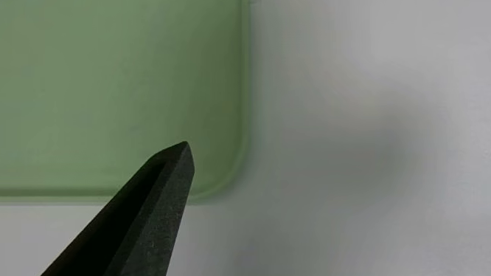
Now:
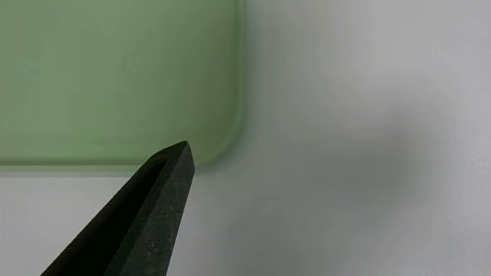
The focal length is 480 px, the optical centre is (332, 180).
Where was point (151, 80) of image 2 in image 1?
[157, 109]
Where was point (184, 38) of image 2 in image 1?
[189, 69]
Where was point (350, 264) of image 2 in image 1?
out of view
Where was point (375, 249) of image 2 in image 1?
[378, 275]
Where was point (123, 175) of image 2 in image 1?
hidden
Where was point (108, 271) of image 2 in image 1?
on the gripper
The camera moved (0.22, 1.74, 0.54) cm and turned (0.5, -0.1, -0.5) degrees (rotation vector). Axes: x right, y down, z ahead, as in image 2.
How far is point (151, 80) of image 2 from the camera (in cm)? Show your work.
Same point in image 1: (157, 109)
Lens distortion: small
With the camera's turn undone = (157, 109) rotated by (-0.5, 0.1, 0.5) degrees = (159, 112)
Disparity in y = 112 − 80 = 32 px
Pixels from centre = 112 − 180 = -68 px
Depth = (focal length × move down − pixels from centre × move ahead) ÷ disparity = (480 × 1.74 − (-68) × 0.54) ÷ 32 = (835.2 − (-36.72)) ÷ 32 = 871.92 ÷ 32 = 27.2 cm
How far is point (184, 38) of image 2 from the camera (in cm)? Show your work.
Same point in image 1: (189, 69)
Lens distortion: small
With the camera's turn undone = (189, 69) rotated by (-0.5, 0.1, 0.5) degrees = (191, 72)
Disparity in y = 72 − 38 = 34 px
Pixels from centre = 72 − 180 = -108 px
Depth = (focal length × move down − pixels from centre × move ahead) ÷ disparity = (480 × 1.74 − (-108) × 0.54) ÷ 34 = (835.2 − (-58.32)) ÷ 34 = 893.52 ÷ 34 = 26.3 cm
